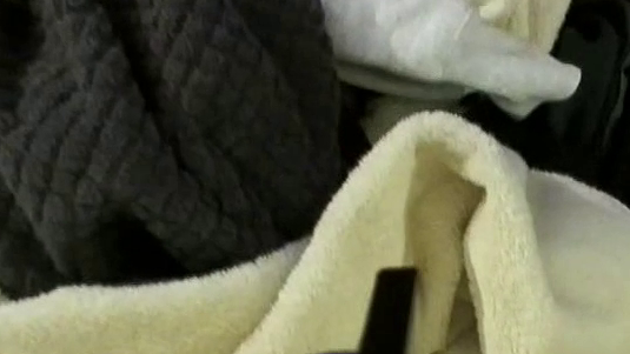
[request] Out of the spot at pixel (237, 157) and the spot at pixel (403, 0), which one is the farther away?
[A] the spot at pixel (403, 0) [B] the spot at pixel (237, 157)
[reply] A
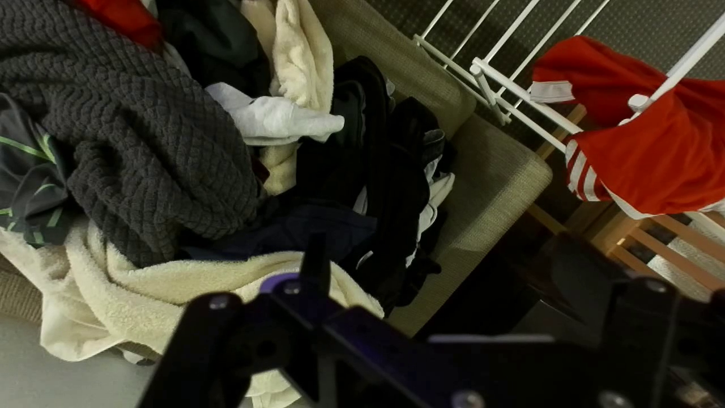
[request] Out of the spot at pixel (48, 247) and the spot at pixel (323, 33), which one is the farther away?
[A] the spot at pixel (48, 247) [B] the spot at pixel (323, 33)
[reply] B
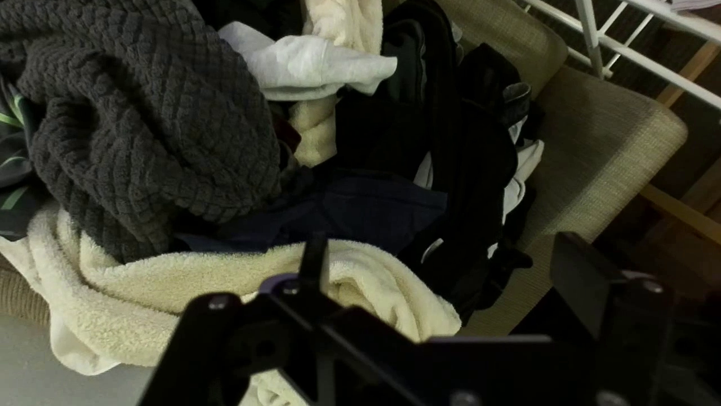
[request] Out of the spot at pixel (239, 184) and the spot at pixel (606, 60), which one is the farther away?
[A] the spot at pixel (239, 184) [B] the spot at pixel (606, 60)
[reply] B
